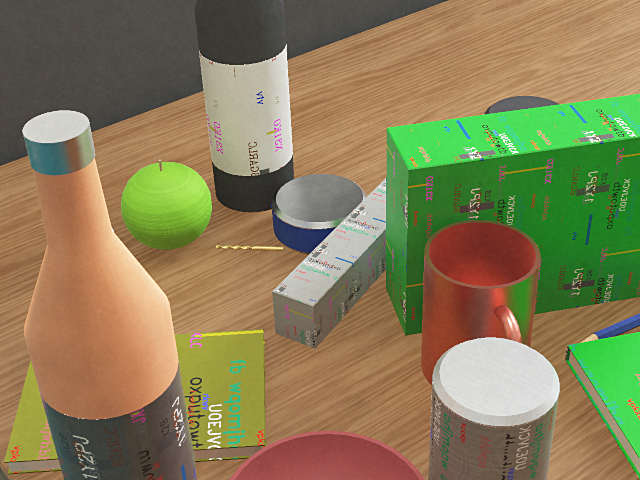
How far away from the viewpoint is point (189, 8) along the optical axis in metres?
1.093

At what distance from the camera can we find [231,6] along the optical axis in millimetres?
820

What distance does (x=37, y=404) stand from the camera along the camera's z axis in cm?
72.2

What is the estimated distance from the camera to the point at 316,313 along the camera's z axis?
0.760 metres

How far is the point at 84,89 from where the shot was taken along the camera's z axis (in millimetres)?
1058

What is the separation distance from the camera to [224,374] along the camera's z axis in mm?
740

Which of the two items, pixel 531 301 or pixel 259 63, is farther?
pixel 259 63

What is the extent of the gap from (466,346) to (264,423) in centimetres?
16.7

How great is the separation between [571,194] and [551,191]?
1.7 centimetres

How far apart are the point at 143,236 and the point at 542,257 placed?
0.333m

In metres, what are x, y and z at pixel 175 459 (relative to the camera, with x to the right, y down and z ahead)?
(-0.081, 0.123, 0.563)

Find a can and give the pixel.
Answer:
[312,209]

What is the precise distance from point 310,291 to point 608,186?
0.234m

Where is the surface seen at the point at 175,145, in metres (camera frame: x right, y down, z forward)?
(-0.149, -0.097, 1.037)

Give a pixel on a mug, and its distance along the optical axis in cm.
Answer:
[475, 305], 67.3 cm

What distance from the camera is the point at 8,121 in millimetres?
1020

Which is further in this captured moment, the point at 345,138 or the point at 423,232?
the point at 345,138

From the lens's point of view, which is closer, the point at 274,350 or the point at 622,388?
the point at 622,388

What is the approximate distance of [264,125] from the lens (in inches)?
34.75
